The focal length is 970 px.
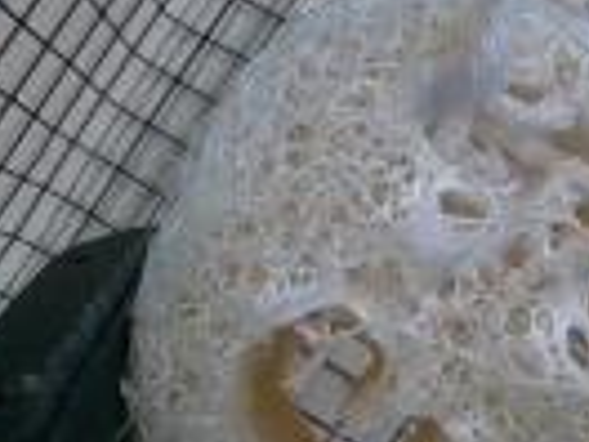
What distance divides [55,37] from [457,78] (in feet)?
0.637

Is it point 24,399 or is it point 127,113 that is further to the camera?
point 127,113

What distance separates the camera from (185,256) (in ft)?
0.237

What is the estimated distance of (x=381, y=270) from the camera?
68 mm

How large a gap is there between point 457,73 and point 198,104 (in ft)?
0.582

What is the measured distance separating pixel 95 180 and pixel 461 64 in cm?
18.3

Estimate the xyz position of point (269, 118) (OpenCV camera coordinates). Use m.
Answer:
(-0.002, -0.007, 0.070)

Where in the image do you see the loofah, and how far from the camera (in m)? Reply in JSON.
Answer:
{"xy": [475, 332], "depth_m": 0.068}

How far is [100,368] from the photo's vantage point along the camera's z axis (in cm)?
7.7

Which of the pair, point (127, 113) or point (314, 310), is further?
point (127, 113)

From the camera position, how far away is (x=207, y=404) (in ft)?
0.236

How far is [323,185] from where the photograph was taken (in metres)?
0.068

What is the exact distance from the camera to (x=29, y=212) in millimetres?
236

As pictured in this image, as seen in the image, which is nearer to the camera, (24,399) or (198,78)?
(24,399)

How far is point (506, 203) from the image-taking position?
0.067 m

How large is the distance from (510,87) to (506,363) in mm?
20

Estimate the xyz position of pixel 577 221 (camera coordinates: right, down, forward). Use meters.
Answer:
(0.020, 0.000, 0.068)

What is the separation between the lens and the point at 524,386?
0.068m
